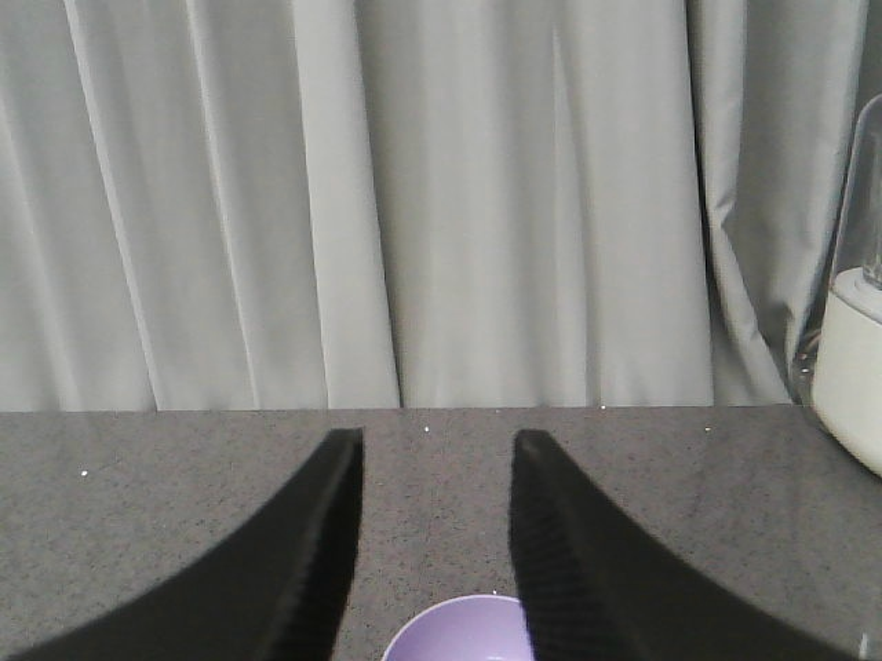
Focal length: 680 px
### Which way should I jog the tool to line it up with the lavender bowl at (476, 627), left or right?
From what I can see, right.

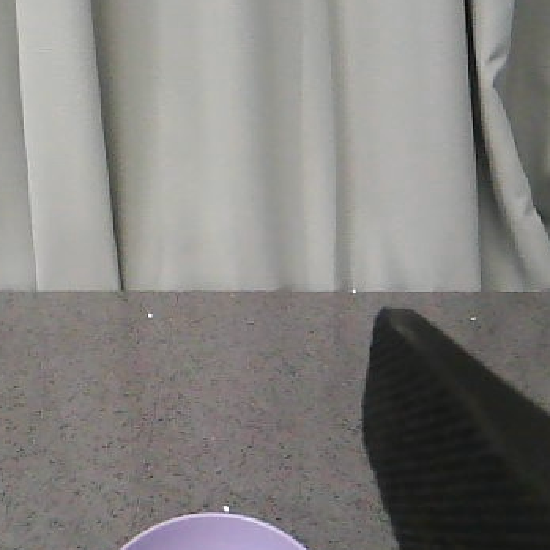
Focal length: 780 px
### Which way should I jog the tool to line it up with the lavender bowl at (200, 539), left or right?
From what I can see, right.

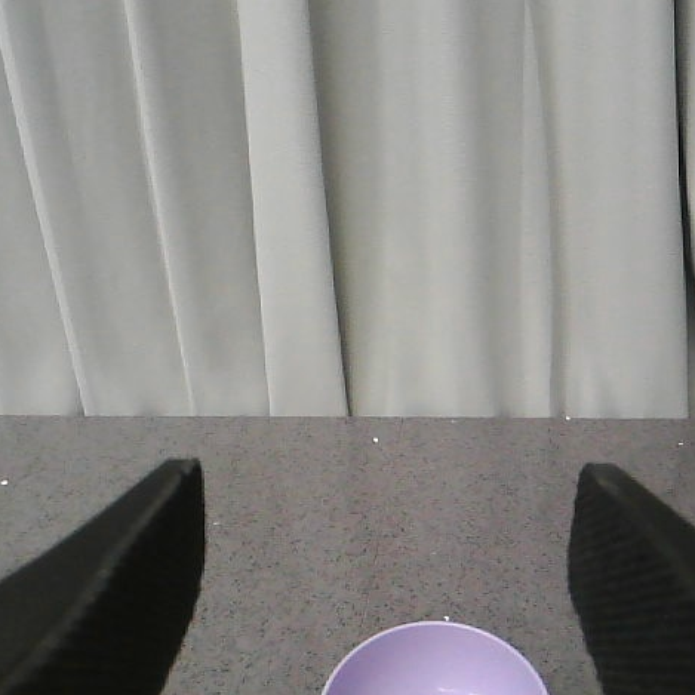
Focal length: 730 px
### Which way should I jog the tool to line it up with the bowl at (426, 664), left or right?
From what I can see, right.

